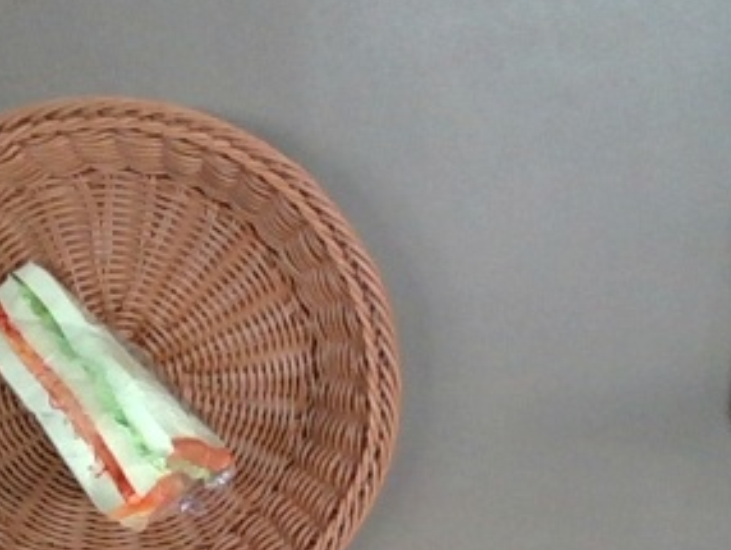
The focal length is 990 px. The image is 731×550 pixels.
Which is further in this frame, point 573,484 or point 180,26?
point 573,484

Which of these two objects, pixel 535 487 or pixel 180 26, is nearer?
pixel 180 26

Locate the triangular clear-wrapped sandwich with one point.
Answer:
(103, 397)

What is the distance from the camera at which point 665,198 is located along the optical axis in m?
0.577

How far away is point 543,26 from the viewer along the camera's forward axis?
21.63 inches

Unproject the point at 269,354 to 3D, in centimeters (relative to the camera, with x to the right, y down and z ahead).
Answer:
(-5.2, 4.3, 53.3)

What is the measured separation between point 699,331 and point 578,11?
7.49 inches

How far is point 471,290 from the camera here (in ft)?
1.852

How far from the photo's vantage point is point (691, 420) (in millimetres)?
600

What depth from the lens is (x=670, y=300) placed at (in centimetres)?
58.6

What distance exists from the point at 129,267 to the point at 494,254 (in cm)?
20.0

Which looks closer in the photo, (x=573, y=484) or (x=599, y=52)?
(x=599, y=52)

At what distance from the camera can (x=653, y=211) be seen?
22.68 inches

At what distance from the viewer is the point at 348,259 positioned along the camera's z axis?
0.493 meters

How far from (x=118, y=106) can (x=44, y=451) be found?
19.4 cm

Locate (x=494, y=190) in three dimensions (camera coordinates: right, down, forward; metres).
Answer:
(0.067, -0.044, 0.558)

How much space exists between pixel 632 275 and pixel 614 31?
130 mm

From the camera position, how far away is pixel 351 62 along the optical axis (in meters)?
0.533
